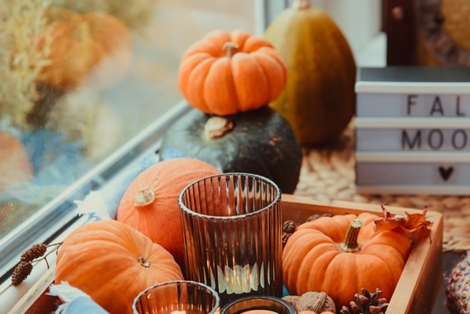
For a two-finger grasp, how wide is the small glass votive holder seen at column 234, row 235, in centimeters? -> The physical width of the small glass votive holder seen at column 234, row 235 comes out to 9.5 cm.
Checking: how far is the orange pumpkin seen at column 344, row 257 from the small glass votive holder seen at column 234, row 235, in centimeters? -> The vector from the orange pumpkin seen at column 344, row 257 to the small glass votive holder seen at column 234, row 235 has a length of 11.5 cm.
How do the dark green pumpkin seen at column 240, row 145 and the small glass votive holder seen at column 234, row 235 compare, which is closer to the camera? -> Looking at the dark green pumpkin seen at column 240, row 145 and the small glass votive holder seen at column 234, row 235, what sits nearer the lens is the small glass votive holder.
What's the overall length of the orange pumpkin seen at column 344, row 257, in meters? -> Tip to tip, the orange pumpkin seen at column 344, row 257 measures about 0.123 m.
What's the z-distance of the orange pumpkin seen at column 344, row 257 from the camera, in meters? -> In this image, the depth of the orange pumpkin seen at column 344, row 257 is roughly 1.100 m.
